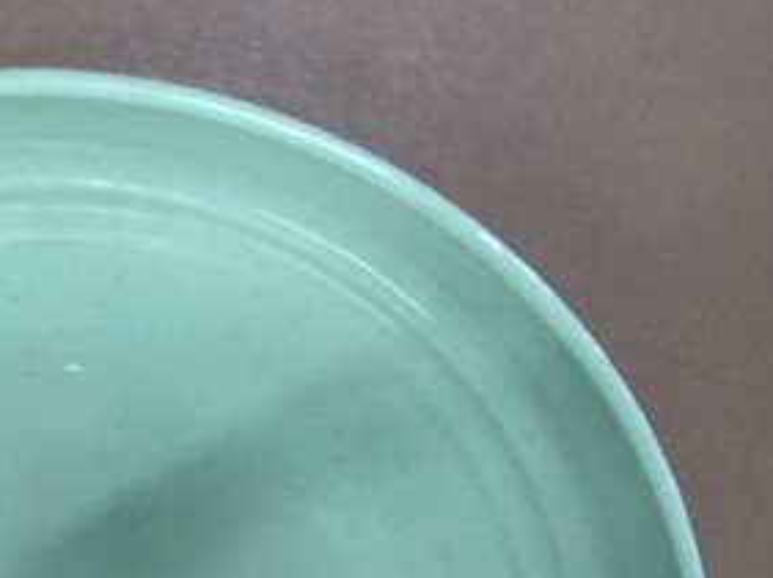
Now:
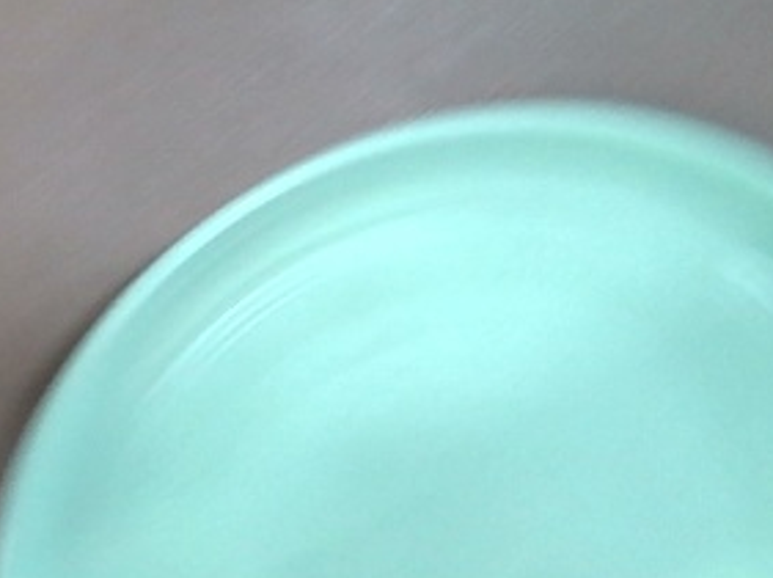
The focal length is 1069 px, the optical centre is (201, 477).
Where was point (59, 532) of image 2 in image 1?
out of view
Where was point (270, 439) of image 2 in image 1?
out of view
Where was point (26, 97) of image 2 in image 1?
out of view
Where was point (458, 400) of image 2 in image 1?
out of view
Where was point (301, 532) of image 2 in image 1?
out of view
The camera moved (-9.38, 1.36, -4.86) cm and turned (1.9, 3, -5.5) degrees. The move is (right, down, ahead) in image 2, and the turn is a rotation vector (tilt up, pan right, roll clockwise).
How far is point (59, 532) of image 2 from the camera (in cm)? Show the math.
In image 1: out of view, so can't triangulate
Depth by eye ≈ 20.1 cm
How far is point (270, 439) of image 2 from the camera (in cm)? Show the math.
In image 1: out of view, so can't triangulate
Depth by eye ≈ 21.4 cm
